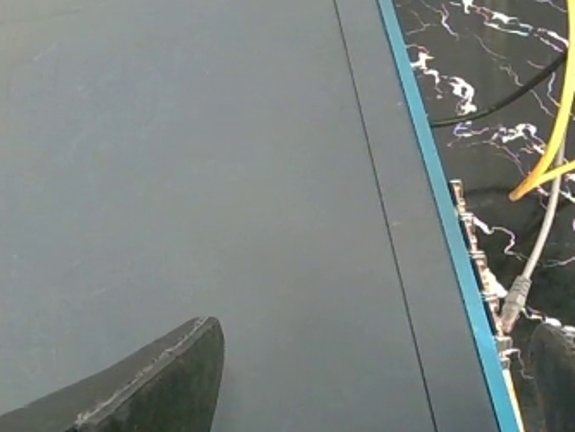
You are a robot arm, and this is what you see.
How far back from the lens is the spot at pixel (427, 377) (m)? Return JSON.
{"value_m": 0.171}

Can you tell how far the spot at pixel (326, 300) is from the camera (m)? Return JSON.
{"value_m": 0.192}

Of the two, the spot at pixel (286, 154) and the spot at pixel (334, 362), which one is farther back? Return JSON.
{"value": "spot at pixel (286, 154)"}

What distance is the spot at pixel (140, 54) from the camera at (m)? Return JSON.
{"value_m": 0.273}

In terms of depth, which comes first from the camera: the spot at pixel (520, 389) or the spot at pixel (265, 269)? Return JSON.
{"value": "spot at pixel (265, 269)"}

